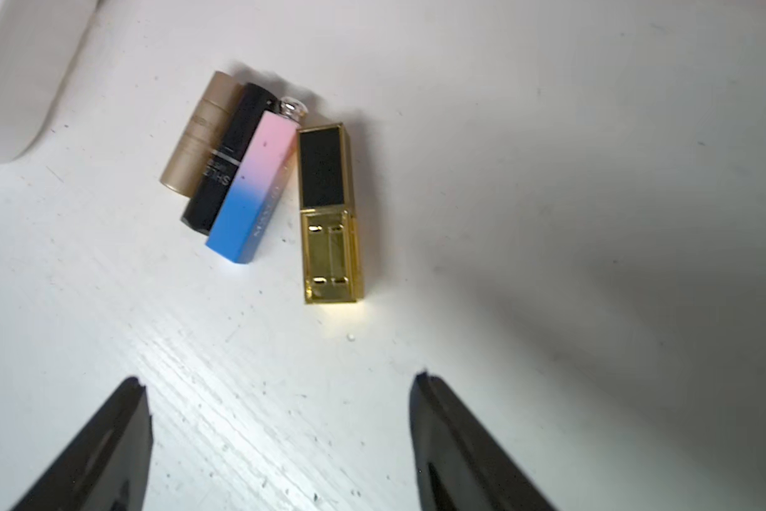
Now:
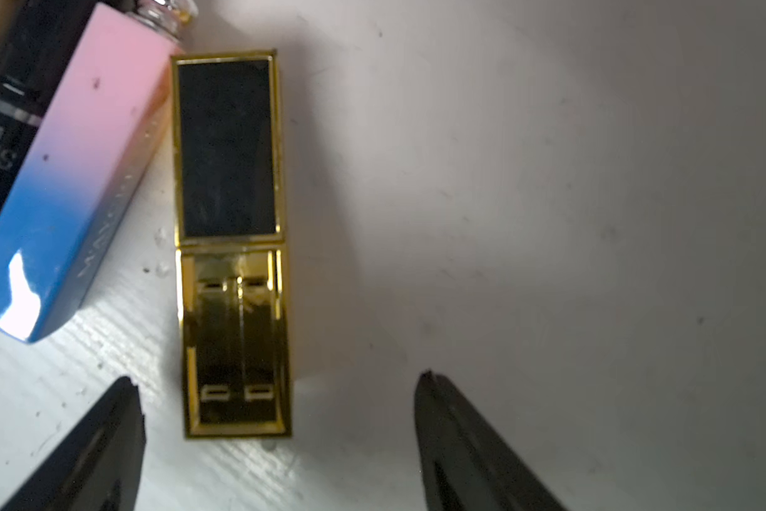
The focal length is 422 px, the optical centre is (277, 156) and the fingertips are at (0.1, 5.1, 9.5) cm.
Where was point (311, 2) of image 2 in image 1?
[365, 103]
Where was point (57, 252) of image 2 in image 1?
[247, 220]
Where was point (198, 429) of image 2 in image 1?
[310, 299]
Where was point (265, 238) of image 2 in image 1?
[339, 206]
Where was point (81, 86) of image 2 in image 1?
[258, 146]
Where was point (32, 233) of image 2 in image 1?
[236, 211]
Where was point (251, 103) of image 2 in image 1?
[332, 145]
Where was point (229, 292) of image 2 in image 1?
[324, 232]
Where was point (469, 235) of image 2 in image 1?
[457, 214]
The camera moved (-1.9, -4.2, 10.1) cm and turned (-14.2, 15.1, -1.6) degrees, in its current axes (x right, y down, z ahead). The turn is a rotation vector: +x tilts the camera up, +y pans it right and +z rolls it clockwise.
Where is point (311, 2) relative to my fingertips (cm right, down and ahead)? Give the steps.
In image 1: (365, 103)
Lens distortion: small
With the camera's turn undone = (365, 103) rotated by (14.2, -15.1, 1.6) degrees = (257, -6)
Shift in x = 257 − 311 = -54 px
Pixels from centre = 257 − 277 = -20 px
Depth = (focal length × move right − pixels from centre × move ahead) ÷ shift = (422 × (-1.9) − (-20) × 10.1) ÷ (-54) = (-801.8 − (-202)) ÷ (-54) = -599.8 ÷ (-54) = 11.1 cm
Right of the camera ≈ 0.9 cm
Down from the camera ≈ -3.8 cm
From the fingertips = (right, down, depth) − fingertips = (0.9, -3.8, 11.1) − (0.1, 5.1, 9.5) = (0.8, -8.9, 1.6) cm
Between the fingers? no
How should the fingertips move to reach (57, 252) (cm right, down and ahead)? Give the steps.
In image 1: (247, 220)
Lens distortion: small
With the camera's turn undone = (247, 220) rotated by (14.2, -15.1, 1.6) degrees = (130, 112)
Shift in y = 112 − 252 = -140 px
Pixels from centre = 112 − 156 = -44 px
Depth = (focal length × move down − pixels from centre × move ahead) ÷ shift = (422 × (-4.2) − (-44) × 10.1) ÷ (-140) = (-1772.4 − (-444.4)) ÷ (-140) = -1328 ÷ (-140) = 9.5 cm
Right of the camera ≈ -5.0 cm
Down from the camera ≈ 2.0 cm
From the fingertips = (right, down, depth) − fingertips = (-5.0, 2.0, 9.5) − (0.1, 5.1, 9.5) = (-5.1, -3.1, 0.0) cm
Between the fingers? no
